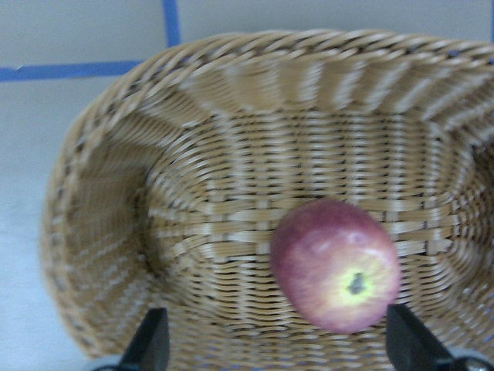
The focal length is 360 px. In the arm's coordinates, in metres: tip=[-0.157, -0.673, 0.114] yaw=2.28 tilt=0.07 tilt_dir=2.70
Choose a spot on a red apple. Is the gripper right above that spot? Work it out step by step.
Red apple: pixel (335, 264)
Spot straight below the gripper: (257, 254)
Offset right in the picture ≈ 0.038 m
Offset up in the picture ≈ 0.011 m (as if seen from straight overhead; perspective puts the point's pixel below the landing spot)
Picture right, in the arm's axes = (cos(yaw), sin(yaw)) = (cos(2.28), sin(2.28)) = (-0.651, 0.759)
Picture up, in the arm's axes = (-sin(yaw), cos(yaw)) = (-0.759, -0.651)
Move = offset right × picture right + offset up × picture up = 0.038 × (-0.651, 0.759) + 0.011 × (-0.759, -0.651) = (-0.033, 0.022) m
New position = tip + move = (-0.157, -0.673) + (-0.033, 0.022) = (-0.190, -0.651) m
Length of the move = √((-0.033)² + 0.022²) = 0.040 m
Lined up (within 0.02 m)? 0.040 ≥ 0.02, so no
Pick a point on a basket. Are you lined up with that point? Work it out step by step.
Basket: pixel (181, 169)
Spot straight below the gripper: (257, 254)
Offset right in the picture ≈ -0.052 m
Offset up in the picture ≈ 0.062 m
Picture right, in the arm's axes = (cos(yaw), sin(yaw)) = (cos(2.28), sin(2.28)) = (-0.651, 0.759)
Picture up, in the arm's axes = (-sin(yaw), cos(yaw)) = (-0.759, -0.651)
Move = offset right × picture right + offset up × picture up = -0.052 × (-0.651, 0.759) + 0.062 × (-0.759, -0.651) = (-0.013, -0.080) m
New position = tip + move = (-0.157, -0.673) + (-0.013, -0.080) = (-0.170, -0.753) m
Length of the move = √((-0.013)² + (-0.080)²) = 0.081 m
Lined up (within 0.02 m)? 0.081 ≥ 0.02, so no
